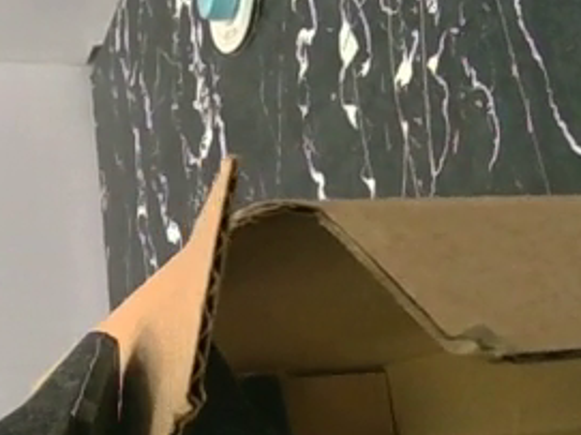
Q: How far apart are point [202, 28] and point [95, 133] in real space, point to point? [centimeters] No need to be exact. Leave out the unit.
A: 31
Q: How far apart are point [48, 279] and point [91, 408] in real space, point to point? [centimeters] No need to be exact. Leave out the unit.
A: 69
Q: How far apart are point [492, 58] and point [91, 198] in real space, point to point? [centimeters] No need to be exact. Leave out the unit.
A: 57
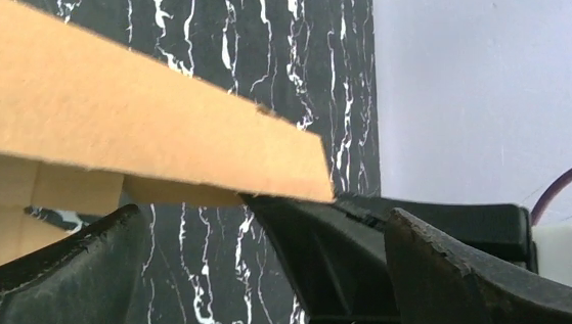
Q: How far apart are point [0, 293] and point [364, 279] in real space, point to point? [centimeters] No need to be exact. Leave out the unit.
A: 15
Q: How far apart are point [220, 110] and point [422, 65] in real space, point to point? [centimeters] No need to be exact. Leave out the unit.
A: 58
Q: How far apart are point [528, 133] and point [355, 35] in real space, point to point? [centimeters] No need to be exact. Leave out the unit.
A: 26
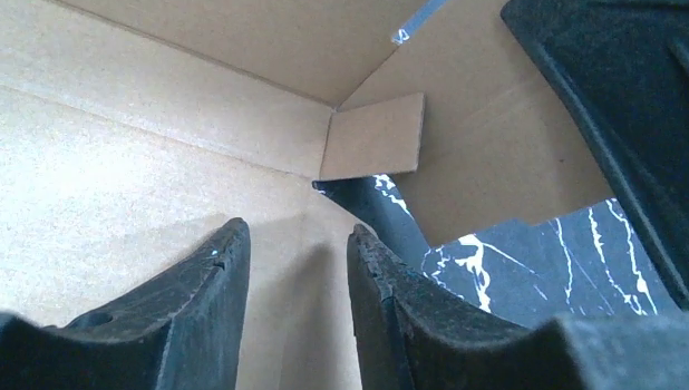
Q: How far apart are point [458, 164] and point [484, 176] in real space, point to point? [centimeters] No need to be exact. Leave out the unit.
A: 1
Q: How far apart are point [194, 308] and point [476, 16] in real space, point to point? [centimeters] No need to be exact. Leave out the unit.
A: 10
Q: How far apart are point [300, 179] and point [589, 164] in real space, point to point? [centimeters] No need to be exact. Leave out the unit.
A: 9
